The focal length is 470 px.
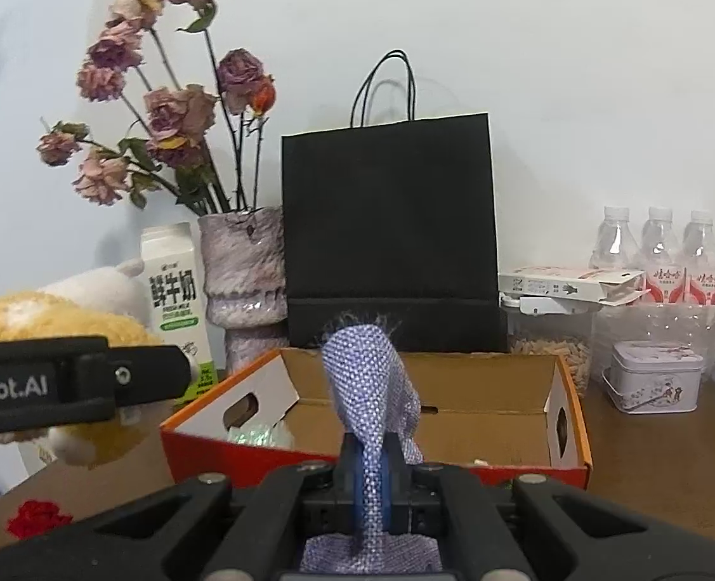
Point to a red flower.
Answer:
[39, 516]

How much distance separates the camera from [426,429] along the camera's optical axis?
0.469m

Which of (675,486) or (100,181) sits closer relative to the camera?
(675,486)

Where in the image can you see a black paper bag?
(391, 237)

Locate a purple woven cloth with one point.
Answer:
(368, 383)

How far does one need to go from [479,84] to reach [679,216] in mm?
314

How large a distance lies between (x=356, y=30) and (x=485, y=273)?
0.387 meters

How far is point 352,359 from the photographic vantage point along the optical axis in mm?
130

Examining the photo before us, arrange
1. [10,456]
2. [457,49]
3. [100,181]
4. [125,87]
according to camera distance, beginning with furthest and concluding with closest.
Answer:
[10,456]
[125,87]
[457,49]
[100,181]

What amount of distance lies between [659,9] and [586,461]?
0.599 meters

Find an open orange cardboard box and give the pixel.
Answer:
(571, 421)

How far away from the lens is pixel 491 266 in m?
0.479

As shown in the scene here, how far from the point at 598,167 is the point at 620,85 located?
11.9 centimetres

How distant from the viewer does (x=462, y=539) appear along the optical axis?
6.4cm

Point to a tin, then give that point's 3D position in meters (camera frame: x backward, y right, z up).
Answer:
(657, 377), at (-0.426, 0.322, -0.086)

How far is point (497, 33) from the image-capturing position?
538 mm

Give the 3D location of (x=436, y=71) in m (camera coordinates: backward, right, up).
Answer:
(-0.572, 0.102, 0.291)

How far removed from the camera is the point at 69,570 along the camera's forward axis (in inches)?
1.90

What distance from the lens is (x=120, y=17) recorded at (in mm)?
433

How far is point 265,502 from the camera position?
0.078 m

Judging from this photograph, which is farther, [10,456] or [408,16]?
[10,456]

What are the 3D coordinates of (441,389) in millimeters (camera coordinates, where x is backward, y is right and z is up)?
(-498, 91, -106)
